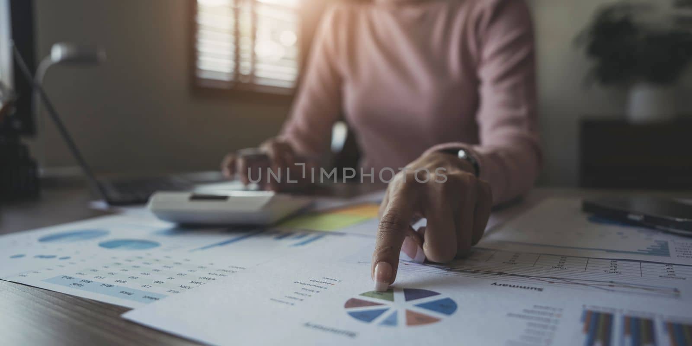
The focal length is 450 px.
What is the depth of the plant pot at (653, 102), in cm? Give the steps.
Endpoints: (626, 103), (675, 103)
Real size ~ 24.2 cm
Apparent size = 675 - 626 = 49 px
Distance = focal length * real size / apparent size = 450 * 24.2 / 49 = 222.2 cm
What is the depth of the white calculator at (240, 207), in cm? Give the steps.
Endpoints: (147, 205), (308, 205)
Real size ~ 18.5 cm
Apparent size = 308 - 147 = 161 px
Distance = focal length * real size / apparent size = 450 * 18.5 / 161 = 51.7 cm
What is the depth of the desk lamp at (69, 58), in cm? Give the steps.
Endpoints: (97, 48), (84, 174)
Real size ~ 27.8 cm
Apparent size = sqrt((97 - 84)**2 + (174 - 48)**2) = 127 px
Distance = focal length * real size / apparent size = 450 * 27.8 / 127 = 98.5 cm
